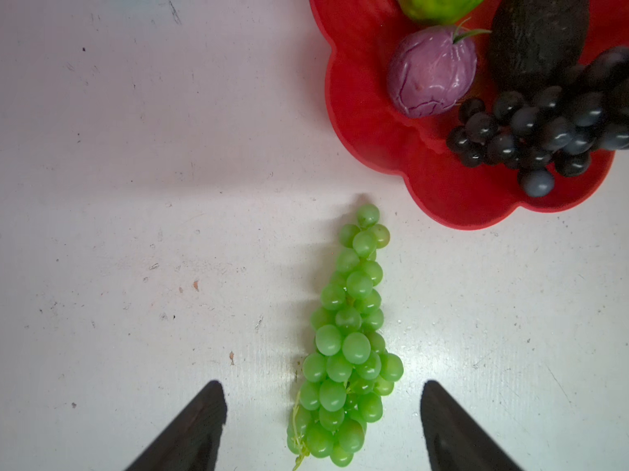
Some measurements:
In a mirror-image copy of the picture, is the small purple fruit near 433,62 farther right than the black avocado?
yes
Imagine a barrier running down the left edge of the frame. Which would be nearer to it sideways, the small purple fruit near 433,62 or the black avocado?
the small purple fruit
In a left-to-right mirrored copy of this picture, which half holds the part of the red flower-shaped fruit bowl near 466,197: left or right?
left
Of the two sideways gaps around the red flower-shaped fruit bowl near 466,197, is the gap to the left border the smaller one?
no
